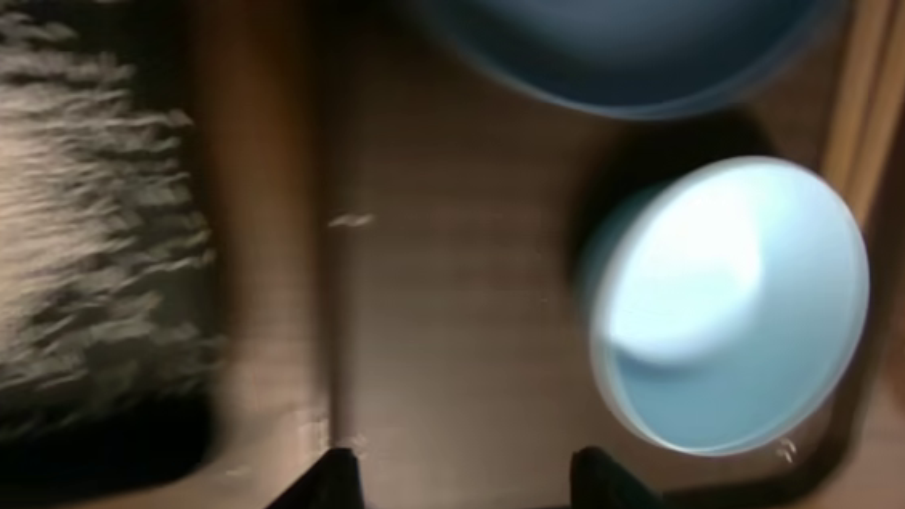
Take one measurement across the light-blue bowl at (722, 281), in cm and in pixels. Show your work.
True span ≈ 14.0 cm
Edge pixels: (708, 165), (749, 448)
Span in the image = √((749 − 708)² + (448 − 165)²) = 286 px
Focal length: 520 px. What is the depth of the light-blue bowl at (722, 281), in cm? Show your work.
Depth = focal length × true span / span in the image = 520 × 14.0 / 286 = 25.5 cm
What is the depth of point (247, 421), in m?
0.213
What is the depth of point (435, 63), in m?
0.199
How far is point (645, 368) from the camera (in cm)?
25.6
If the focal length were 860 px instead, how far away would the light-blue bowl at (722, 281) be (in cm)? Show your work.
Depth = focal length × true span / span in the image = 860 × 14.0 / 286 = 42.1 cm
